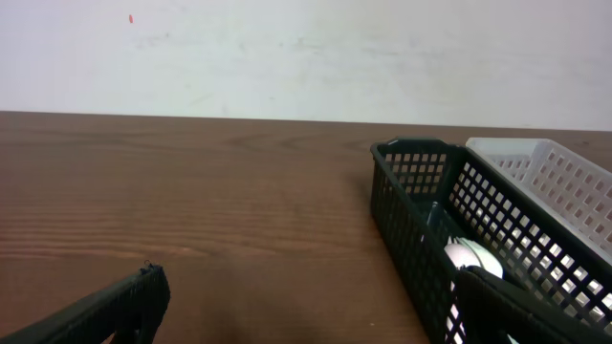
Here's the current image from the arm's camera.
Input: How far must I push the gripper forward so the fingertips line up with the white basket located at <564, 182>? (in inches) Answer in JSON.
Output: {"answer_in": 10.3}
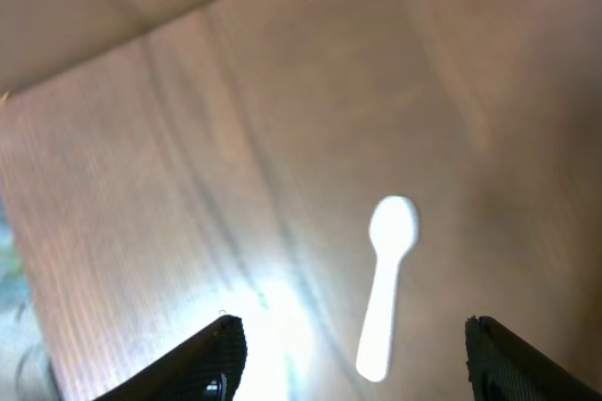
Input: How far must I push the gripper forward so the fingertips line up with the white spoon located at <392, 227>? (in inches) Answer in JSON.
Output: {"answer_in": 8.4}
